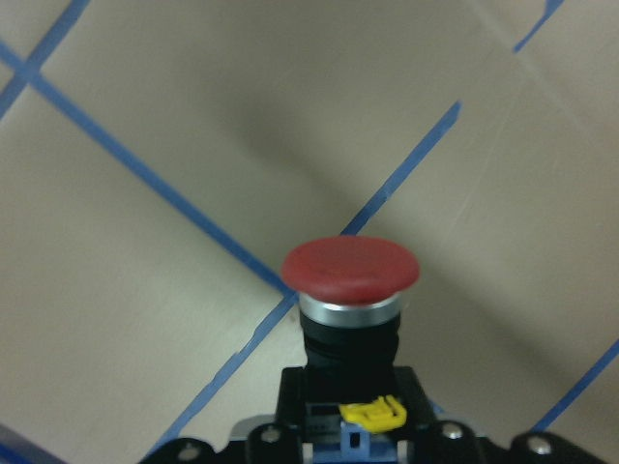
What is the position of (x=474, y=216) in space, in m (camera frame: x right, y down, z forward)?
(0.113, -0.012, 0.324)

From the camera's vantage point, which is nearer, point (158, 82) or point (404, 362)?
point (158, 82)

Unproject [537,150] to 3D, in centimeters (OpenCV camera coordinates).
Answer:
(15.5, -5.8, 31.7)

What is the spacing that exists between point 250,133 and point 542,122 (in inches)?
7.88

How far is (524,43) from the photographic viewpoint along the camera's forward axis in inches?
11.76

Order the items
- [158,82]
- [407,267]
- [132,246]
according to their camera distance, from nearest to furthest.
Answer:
[407,267] < [158,82] < [132,246]

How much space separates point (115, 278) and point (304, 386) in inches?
8.44

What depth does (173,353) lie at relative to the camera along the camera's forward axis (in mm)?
325

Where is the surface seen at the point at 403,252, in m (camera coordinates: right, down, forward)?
(0.029, 0.007, 0.152)

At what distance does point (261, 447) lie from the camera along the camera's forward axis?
106 mm

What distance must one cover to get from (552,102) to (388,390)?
25.9cm

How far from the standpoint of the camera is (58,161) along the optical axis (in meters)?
0.286

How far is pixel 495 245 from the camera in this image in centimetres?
33.1

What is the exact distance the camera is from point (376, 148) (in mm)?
305

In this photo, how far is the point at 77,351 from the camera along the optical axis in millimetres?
316

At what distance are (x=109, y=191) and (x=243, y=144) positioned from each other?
92 millimetres

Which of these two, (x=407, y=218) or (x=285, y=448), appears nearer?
(x=285, y=448)

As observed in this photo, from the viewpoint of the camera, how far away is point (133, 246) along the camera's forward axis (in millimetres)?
303

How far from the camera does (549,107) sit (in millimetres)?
310

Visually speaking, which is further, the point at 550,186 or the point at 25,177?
the point at 550,186

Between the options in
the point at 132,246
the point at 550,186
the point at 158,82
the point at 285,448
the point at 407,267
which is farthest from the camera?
the point at 550,186

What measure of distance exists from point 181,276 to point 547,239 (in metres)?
0.267

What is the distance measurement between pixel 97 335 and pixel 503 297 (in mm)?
297
